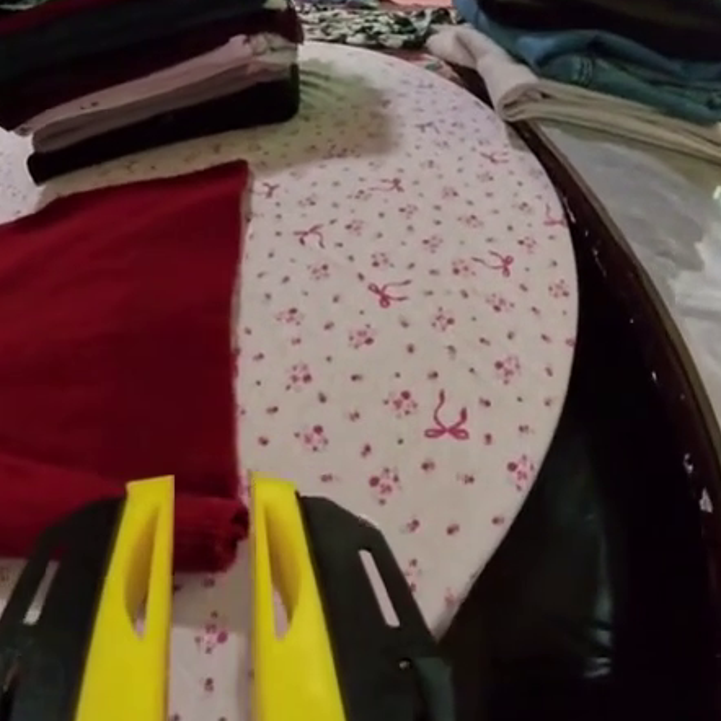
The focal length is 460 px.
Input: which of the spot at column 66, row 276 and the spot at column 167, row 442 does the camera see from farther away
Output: the spot at column 66, row 276
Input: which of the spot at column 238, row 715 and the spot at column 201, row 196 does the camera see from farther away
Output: the spot at column 201, row 196
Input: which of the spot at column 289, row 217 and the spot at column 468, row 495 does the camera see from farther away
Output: the spot at column 289, row 217
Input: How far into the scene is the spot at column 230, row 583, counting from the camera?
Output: about 21.1 cm
